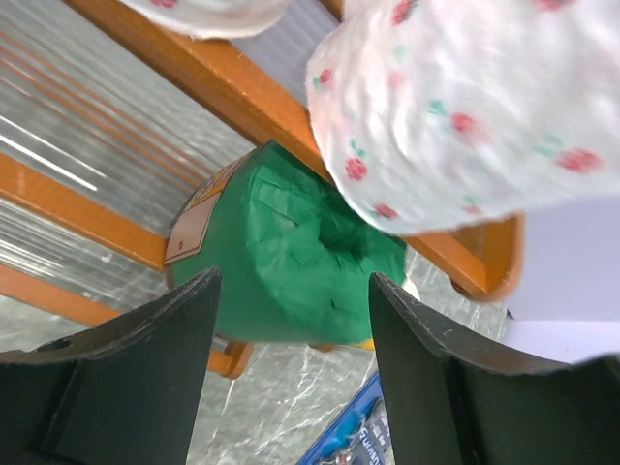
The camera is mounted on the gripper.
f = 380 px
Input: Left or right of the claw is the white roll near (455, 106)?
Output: right
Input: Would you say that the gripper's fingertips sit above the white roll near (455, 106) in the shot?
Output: no
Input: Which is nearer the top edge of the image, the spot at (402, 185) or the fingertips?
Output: the spot at (402, 185)
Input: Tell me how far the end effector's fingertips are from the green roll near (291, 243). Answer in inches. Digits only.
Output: 1.0
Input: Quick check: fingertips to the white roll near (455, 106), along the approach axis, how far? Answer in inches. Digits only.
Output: 0.8
